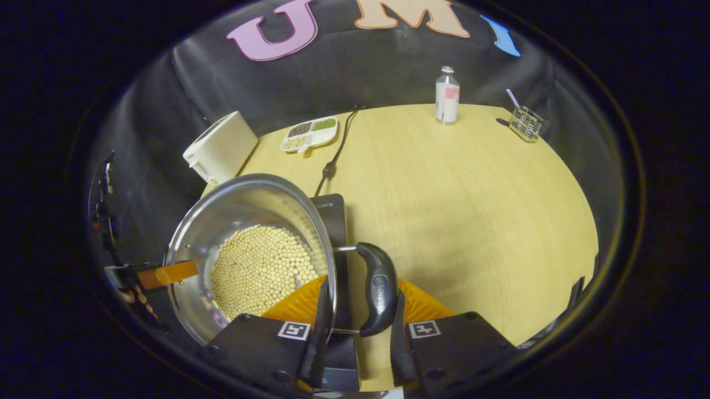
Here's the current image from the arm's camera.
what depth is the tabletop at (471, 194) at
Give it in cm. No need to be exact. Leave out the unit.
27
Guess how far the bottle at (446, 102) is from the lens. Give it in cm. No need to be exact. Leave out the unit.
34
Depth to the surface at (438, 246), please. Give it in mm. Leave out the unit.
238
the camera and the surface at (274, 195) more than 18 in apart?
No
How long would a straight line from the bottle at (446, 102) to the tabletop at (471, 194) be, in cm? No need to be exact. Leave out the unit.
28
